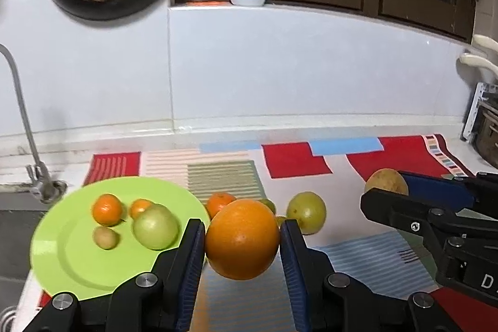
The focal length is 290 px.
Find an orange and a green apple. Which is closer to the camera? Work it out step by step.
Orange: pixel (241, 242), depth ≈ 11.1 cm
Green apple: pixel (156, 227), depth ≈ 28.1 cm
Depths: 11.1 < 28.1
Answer: orange
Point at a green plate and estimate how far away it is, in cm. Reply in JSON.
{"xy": [65, 257], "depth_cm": 26.5}
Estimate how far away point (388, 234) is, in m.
0.329
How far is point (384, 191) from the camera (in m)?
0.141
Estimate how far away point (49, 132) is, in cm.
43.4
